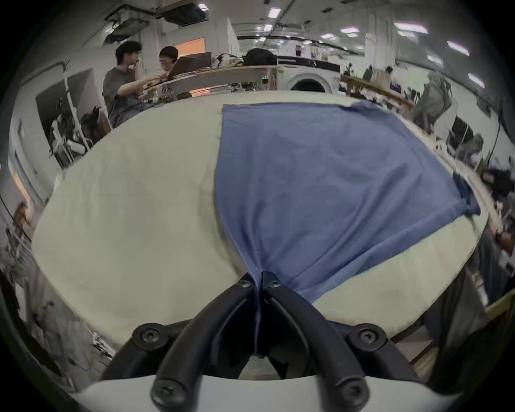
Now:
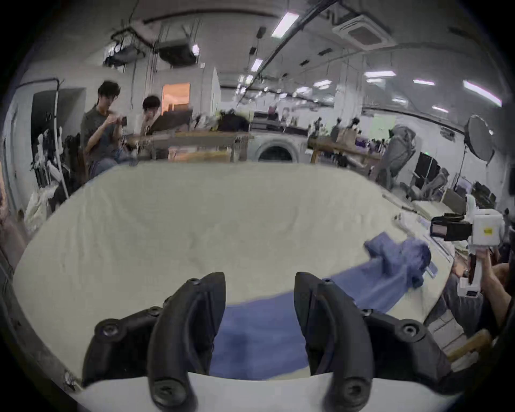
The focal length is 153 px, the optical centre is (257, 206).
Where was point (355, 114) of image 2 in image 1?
[388, 64]
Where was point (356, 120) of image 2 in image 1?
[390, 68]
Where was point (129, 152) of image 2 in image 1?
[151, 103]
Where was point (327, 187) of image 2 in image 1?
hidden
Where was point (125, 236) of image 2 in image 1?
[153, 140]
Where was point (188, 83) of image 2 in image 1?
[202, 38]
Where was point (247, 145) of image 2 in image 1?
[276, 80]
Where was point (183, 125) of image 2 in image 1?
[205, 67]
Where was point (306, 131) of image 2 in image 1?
[338, 67]
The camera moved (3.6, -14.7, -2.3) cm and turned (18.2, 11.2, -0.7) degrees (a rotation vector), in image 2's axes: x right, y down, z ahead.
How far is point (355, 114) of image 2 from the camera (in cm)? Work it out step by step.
Match in image 1: (388, 64)
Lens distortion: too large to triangulate
Depth ≈ 491.8 cm
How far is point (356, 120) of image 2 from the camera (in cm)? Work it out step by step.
Match in image 1: (390, 68)
Lens distortion: too large to triangulate
Depth ≈ 328.2 cm
